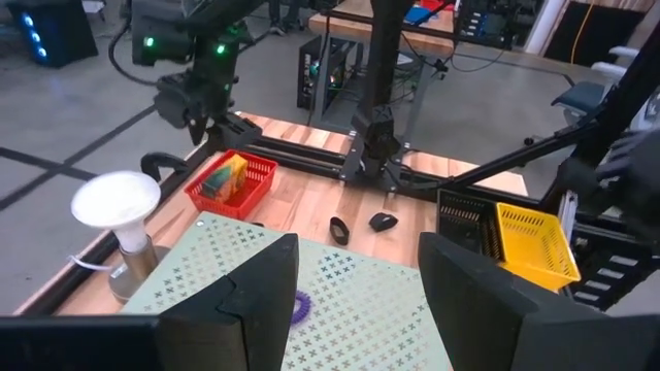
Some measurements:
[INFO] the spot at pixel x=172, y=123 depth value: 1.5 ft
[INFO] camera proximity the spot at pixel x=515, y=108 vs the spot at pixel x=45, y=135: The spot at pixel x=45, y=135
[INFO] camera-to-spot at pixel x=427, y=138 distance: 8.4 ft
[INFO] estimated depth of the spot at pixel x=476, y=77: 12.2 ft
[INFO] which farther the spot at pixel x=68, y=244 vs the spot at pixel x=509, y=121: The spot at pixel x=509, y=121
